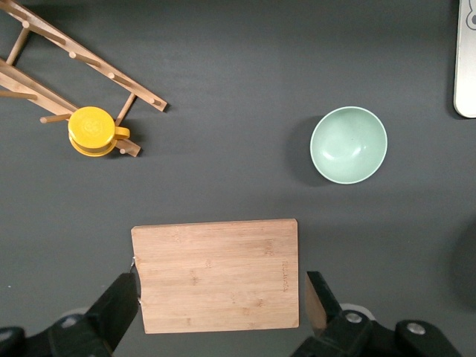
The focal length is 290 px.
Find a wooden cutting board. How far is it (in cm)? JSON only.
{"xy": [220, 275], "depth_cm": 58.7}
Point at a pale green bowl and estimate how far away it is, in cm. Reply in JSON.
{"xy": [349, 137], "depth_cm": 53.5}
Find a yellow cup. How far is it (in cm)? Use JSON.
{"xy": [93, 133], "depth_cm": 44.6}
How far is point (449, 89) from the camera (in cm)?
53.3
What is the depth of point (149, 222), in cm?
58.2
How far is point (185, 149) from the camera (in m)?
0.556
